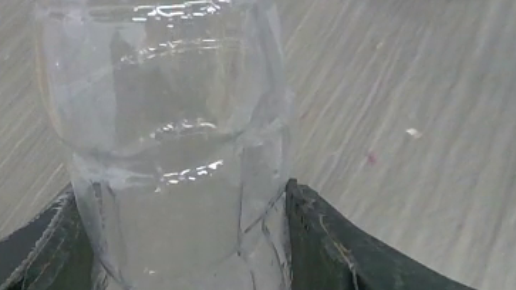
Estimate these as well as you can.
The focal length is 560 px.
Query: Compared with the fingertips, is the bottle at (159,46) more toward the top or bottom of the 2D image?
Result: top
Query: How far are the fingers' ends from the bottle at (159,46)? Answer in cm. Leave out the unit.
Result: 6.5
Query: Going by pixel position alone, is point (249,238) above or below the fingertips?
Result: below
